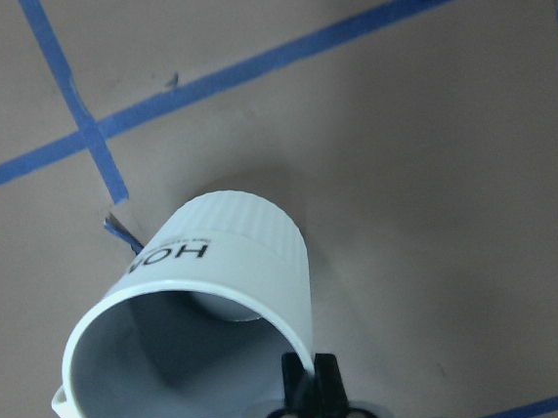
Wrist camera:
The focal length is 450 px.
- Is the surface at (531,146) more remote from the camera than the surface at (78,367)?
A. No
B. Yes
- B
- Range to the surface at (495,79)?
A. 468 millimeters
B. 224 millimeters
- B
- The surface at (519,207) is how far from the surface at (146,168)?
A. 197 millimeters
B. 281 millimeters
C. 138 millimeters
D. 97 millimeters
- A
- Can you estimate how far the surface at (317,10) is from the surface at (531,146)?
A. 191 millimeters
B. 127 millimeters
- B
- the surface at (343,365) or the surface at (317,10) nearer to camera
A. the surface at (343,365)
B. the surface at (317,10)
- B
- Camera-to-surface at (146,168) range?
A. 239 millimeters
B. 692 millimeters
C. 486 millimeters
D. 341 millimeters
- A
